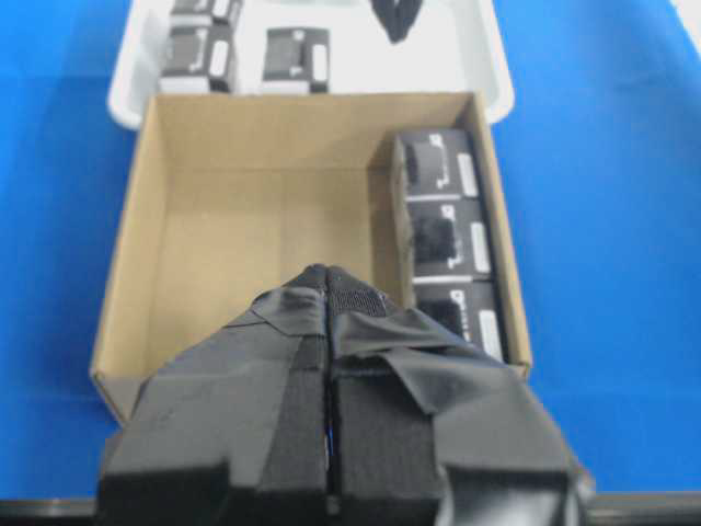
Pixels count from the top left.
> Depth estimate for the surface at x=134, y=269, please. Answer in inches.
14.6 in
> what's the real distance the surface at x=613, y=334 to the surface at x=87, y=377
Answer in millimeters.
297 mm
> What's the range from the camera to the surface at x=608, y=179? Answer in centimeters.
47.0 cm
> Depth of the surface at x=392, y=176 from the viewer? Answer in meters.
0.455 m
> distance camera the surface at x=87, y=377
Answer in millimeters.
380 mm
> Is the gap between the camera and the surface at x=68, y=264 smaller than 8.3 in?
no
